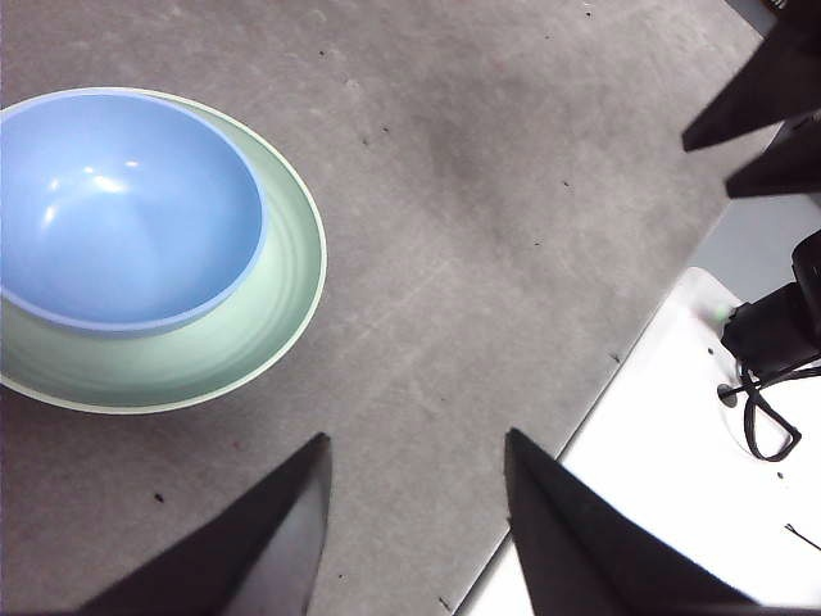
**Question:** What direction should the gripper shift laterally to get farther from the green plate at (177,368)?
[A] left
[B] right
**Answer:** B

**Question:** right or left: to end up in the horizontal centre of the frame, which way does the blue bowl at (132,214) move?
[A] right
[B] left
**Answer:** A

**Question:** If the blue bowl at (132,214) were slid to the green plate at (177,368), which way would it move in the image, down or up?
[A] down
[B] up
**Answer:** A

